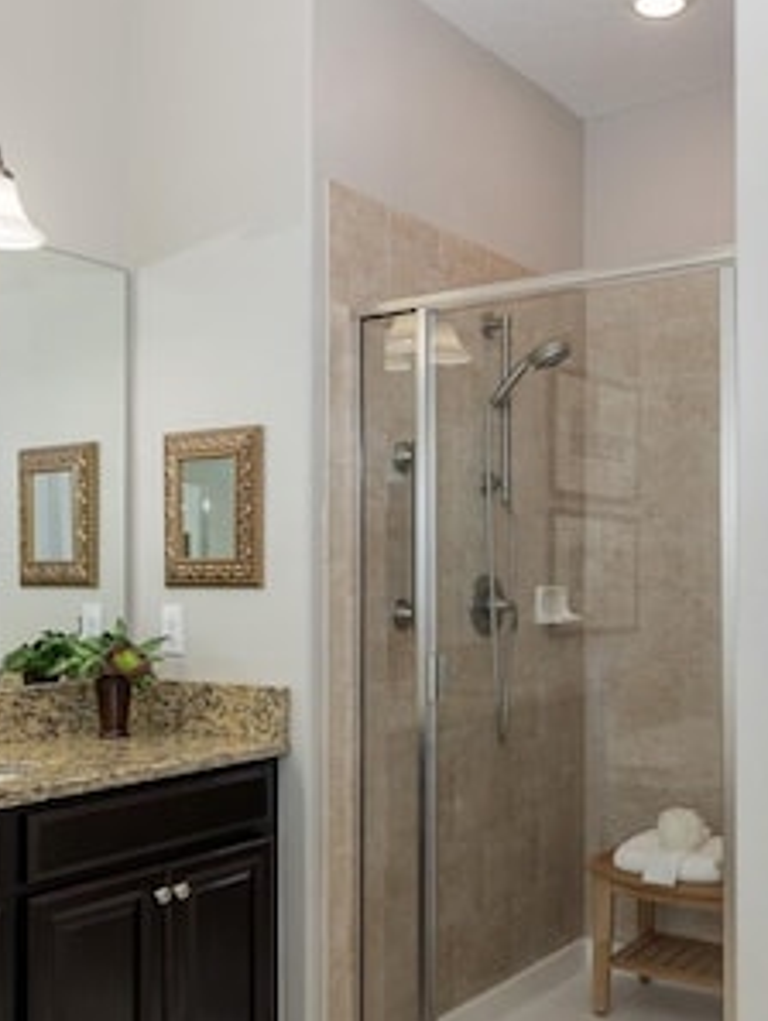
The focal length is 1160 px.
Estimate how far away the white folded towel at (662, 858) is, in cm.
261.9
